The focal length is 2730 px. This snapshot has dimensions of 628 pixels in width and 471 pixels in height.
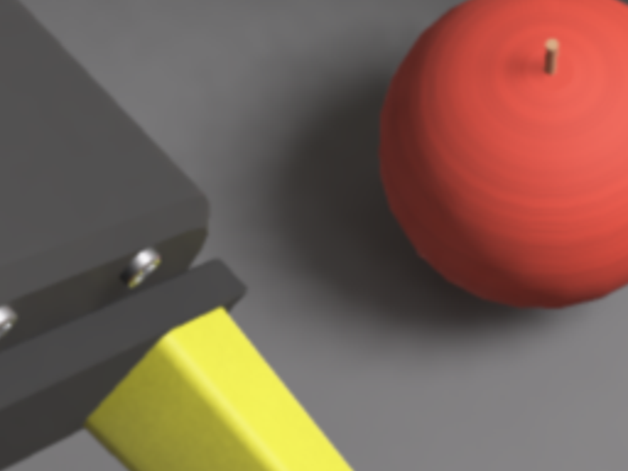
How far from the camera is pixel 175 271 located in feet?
1.082

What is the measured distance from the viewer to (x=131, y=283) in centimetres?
30.7

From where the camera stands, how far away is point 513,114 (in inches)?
21.67

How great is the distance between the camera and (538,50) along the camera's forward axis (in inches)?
21.86

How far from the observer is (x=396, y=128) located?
22.34 inches

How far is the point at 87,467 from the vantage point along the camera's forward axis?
587 millimetres
